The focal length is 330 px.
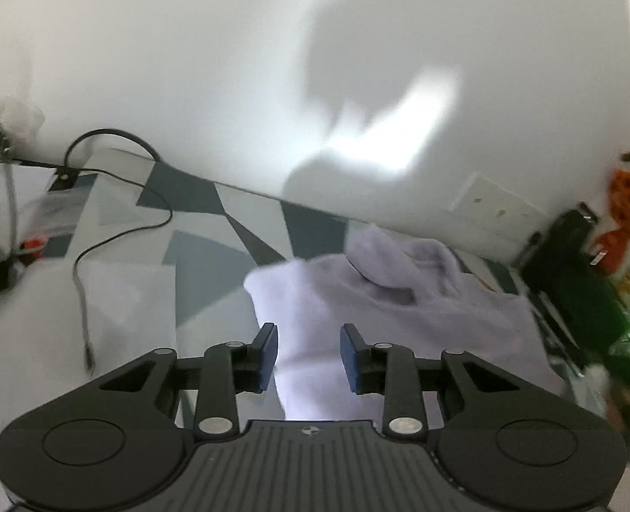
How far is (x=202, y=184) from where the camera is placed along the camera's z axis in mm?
382

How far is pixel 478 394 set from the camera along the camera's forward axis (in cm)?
6.8

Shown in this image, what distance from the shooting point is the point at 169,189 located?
34.6 cm

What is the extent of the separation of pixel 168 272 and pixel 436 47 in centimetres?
39.4

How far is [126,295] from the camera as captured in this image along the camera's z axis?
0.769ft

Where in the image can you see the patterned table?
(203, 243)

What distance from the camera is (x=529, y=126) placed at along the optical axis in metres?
0.418

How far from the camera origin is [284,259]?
0.354 m

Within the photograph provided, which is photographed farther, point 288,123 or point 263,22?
point 288,123

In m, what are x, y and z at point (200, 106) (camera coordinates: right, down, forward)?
(-0.129, -0.170, 0.329)

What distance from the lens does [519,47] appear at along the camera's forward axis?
1.062ft

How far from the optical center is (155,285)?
25.5 centimetres

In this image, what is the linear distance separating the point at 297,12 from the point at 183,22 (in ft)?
0.399

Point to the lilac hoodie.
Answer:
(395, 314)

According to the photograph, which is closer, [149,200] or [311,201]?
[149,200]

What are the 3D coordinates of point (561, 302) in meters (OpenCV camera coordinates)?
(0.581, 0.109, 0.605)

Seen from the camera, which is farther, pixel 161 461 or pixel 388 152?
pixel 388 152

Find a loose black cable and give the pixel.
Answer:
[83,310]

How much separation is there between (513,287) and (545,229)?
165 mm

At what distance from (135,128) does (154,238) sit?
149mm
